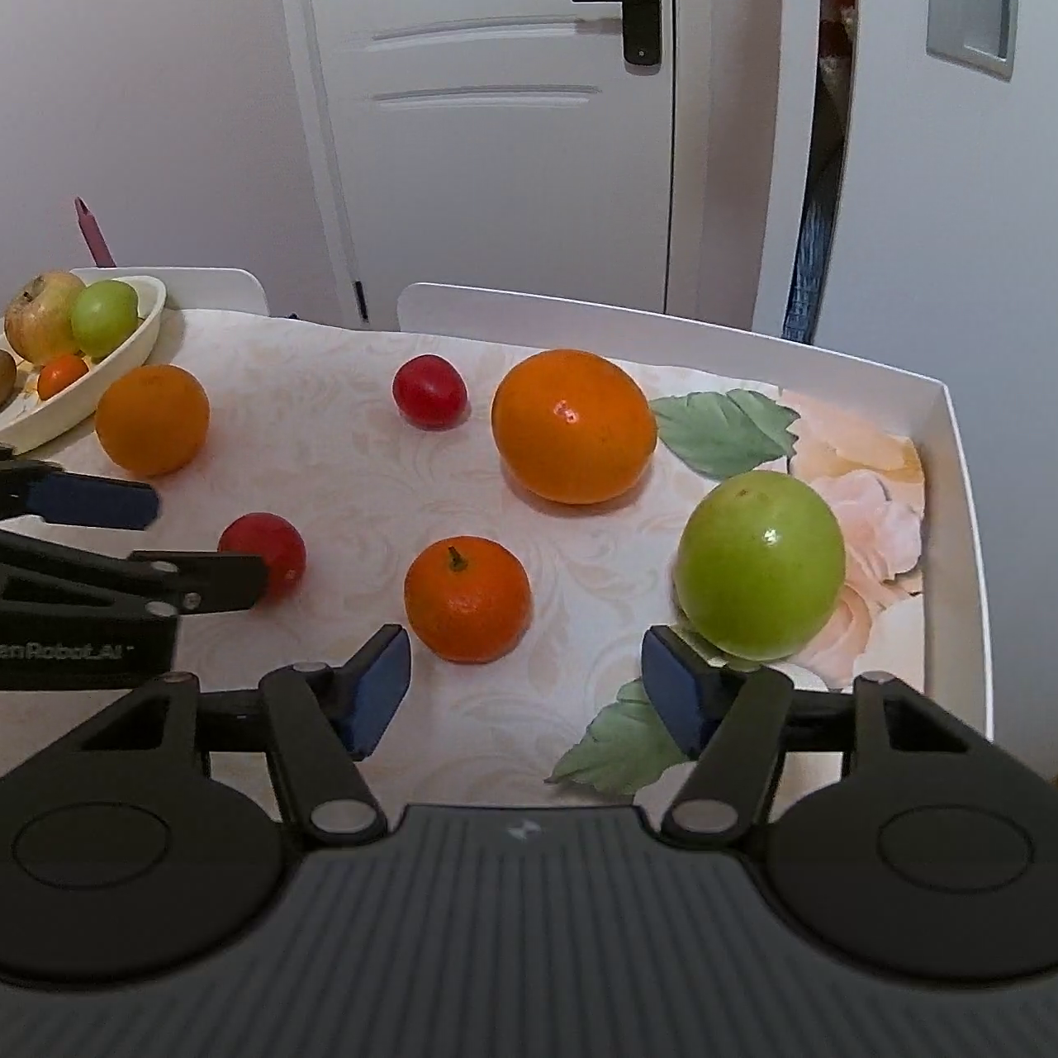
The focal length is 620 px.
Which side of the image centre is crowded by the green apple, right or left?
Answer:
right
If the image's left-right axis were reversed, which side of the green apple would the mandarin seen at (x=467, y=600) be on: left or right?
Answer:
right
